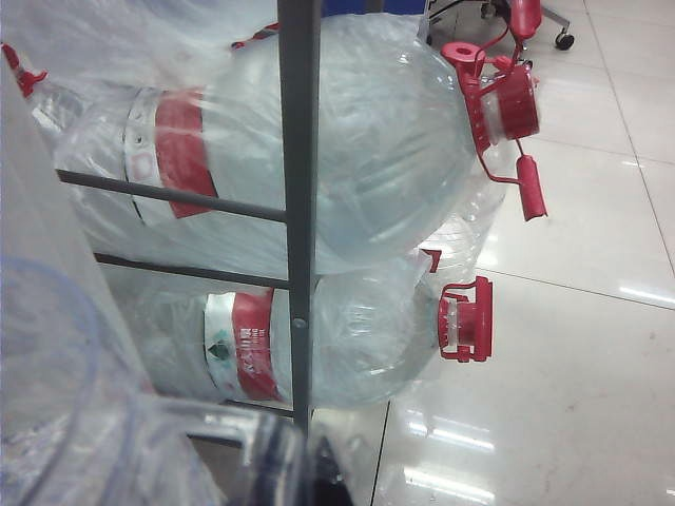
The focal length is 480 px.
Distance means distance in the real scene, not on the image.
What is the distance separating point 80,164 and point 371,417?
0.59 meters

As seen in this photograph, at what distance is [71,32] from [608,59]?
199.5 centimetres

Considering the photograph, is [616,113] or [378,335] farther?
[616,113]

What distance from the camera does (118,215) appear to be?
471 millimetres

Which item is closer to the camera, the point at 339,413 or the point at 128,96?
the point at 128,96

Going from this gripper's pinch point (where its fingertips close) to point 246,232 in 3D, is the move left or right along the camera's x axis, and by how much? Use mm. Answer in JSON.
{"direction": "left", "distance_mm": 83}

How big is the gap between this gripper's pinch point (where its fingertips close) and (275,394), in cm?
58.3

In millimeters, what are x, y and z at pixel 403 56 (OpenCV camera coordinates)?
(48, -167, 404)

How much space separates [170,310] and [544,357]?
2.253 ft

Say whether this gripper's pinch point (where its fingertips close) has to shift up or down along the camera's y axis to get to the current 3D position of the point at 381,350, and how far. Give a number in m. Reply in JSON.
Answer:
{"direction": "down", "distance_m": 0.083}

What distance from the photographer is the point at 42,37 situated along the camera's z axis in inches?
12.91

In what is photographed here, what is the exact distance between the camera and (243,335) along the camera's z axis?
63.0 cm

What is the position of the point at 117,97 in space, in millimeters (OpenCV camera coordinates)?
(-239, -164, 502)

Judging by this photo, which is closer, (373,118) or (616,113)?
(373,118)

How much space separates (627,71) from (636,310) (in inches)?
46.24

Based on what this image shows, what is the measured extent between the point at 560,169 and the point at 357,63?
1.11m

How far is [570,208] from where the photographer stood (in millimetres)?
1224

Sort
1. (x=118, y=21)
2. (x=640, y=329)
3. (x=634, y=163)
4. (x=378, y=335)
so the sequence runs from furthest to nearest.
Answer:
(x=634, y=163) → (x=640, y=329) → (x=378, y=335) → (x=118, y=21)

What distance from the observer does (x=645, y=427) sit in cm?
83.6

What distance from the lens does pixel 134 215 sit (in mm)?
465

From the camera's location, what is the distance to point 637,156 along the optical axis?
1.40 metres

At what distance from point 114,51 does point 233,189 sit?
133 mm

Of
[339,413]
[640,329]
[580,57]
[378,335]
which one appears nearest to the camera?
[378,335]

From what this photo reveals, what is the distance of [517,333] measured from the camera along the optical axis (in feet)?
3.13

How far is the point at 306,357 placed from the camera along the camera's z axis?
50.6 centimetres

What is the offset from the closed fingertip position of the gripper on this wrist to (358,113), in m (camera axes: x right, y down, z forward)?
(0.018, -0.151, 0.287)

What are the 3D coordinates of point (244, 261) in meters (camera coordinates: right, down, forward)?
(-0.101, 0.007, 0.470)
